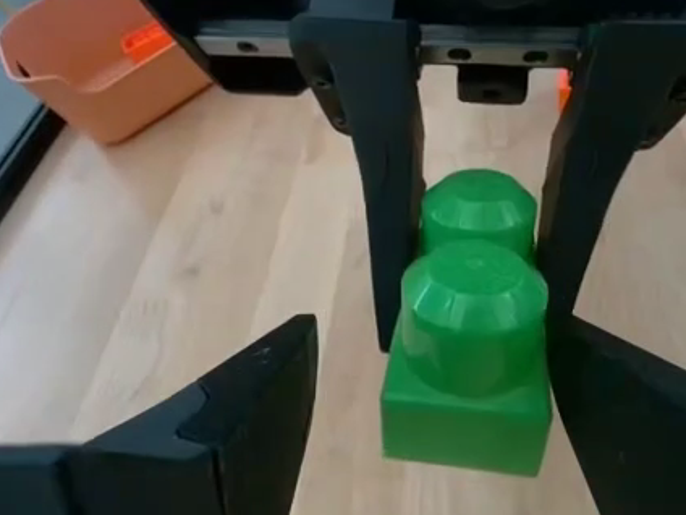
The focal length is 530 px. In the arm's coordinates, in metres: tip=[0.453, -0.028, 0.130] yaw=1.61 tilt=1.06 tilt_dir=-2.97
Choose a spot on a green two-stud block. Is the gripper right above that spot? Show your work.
Green two-stud block: pixel (468, 340)
Spot straight below the gripper: (431, 347)
Gap right in the picture ~ 0.009 m
Gap up in the picture ~ -0.010 m
Picture right, in the arm's axes = (cos(yaw), sin(yaw)) = (cos(1.61), sin(1.61)) = (-0.039, 0.999)
Picture up, in the arm's axes = (-sin(yaw), cos(yaw)) = (-0.999, -0.039)
Move = gap right * picture right + gap up * picture up = 0.009 * (-0.039, 0.999) + (-0.010) * (-0.999, -0.039) = (0.010, 0.009) m
Goal = tip + move = (0.453, -0.028) + (0.010, 0.009) = (0.463, -0.019) m
Distance to move = sqrt(0.010**2 + 0.009**2) = 0.013 m
Lined up (within 0.02 m)? 0.013 < 0.02, so yes
